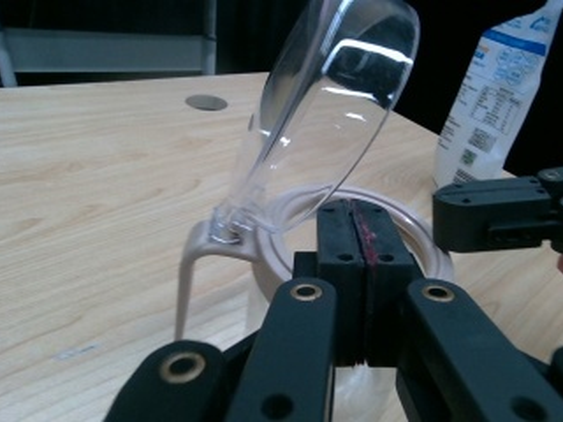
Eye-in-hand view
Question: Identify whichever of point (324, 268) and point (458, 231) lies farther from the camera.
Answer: point (458, 231)

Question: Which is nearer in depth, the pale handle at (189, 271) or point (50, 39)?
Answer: pale handle at (189, 271)

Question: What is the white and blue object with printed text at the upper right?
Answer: A printed plastic package

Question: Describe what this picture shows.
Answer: Dark robot gripper fingers are in front of a pale container with a raised clear lid on a light wooden table, with another dark gripper part and a white and blue package to the right.

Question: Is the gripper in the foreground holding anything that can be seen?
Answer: No, its dark fingers are closed together and nothing can be seen held between them.

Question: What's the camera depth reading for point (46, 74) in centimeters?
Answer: 147.4

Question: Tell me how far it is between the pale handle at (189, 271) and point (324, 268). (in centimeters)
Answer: 8.6

